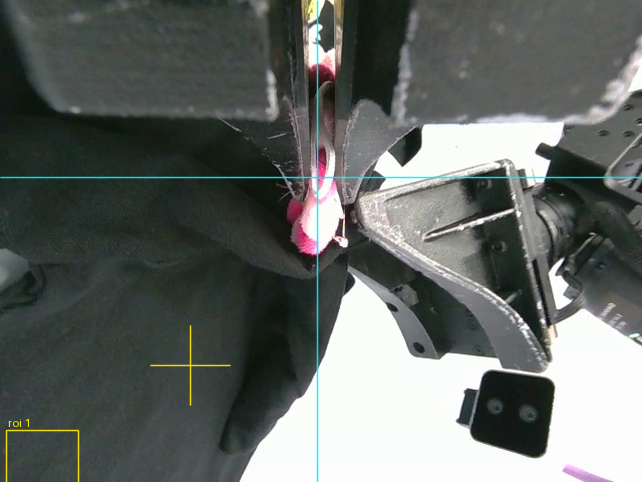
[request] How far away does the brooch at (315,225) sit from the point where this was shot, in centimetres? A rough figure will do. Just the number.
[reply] 13
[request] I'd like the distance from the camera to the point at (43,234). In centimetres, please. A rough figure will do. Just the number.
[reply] 10
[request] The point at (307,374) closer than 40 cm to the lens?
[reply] Yes
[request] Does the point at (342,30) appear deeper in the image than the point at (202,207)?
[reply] No
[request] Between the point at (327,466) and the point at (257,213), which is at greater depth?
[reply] point at (327,466)
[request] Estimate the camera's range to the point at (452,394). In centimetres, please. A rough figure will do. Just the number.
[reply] 51
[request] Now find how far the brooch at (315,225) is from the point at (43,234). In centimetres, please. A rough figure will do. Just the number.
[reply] 8
